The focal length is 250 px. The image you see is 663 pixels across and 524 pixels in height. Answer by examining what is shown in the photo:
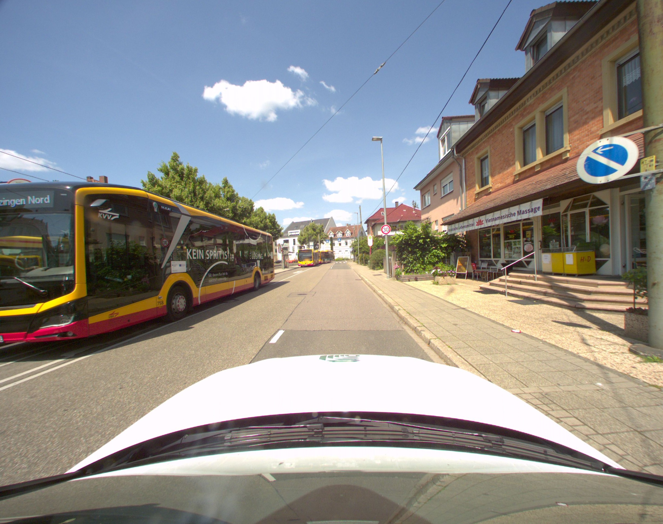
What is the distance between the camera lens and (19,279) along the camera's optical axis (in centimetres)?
414

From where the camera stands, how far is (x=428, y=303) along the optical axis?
292 inches

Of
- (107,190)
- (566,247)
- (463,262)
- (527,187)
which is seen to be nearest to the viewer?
(107,190)

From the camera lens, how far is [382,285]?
40.9 feet

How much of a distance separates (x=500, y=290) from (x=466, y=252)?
19.6 ft

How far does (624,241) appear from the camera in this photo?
22.1 ft

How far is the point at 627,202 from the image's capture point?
6669mm

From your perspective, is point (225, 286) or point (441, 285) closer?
point (225, 286)

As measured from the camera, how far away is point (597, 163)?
3.57m

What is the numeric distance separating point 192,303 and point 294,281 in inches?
406

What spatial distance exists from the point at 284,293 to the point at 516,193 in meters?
9.97

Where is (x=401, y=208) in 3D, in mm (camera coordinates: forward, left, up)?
(49293, -13058, 10150)

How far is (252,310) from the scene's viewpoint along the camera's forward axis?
7788 mm

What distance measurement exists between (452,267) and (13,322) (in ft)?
50.8

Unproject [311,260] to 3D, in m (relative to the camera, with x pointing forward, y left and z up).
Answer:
(40.37, 4.05, 0.04)

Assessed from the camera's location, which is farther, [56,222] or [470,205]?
[470,205]

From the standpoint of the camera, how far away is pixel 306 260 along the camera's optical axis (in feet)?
132

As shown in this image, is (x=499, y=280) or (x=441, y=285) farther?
(x=441, y=285)

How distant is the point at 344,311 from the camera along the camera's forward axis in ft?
24.0

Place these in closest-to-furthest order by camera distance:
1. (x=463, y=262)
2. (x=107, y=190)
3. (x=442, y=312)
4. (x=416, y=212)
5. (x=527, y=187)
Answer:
(x=107, y=190)
(x=442, y=312)
(x=527, y=187)
(x=463, y=262)
(x=416, y=212)

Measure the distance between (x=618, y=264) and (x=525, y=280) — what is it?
2105 millimetres

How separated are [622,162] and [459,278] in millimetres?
10536

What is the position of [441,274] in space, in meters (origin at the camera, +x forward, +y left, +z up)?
(11.40, -4.82, -0.63)
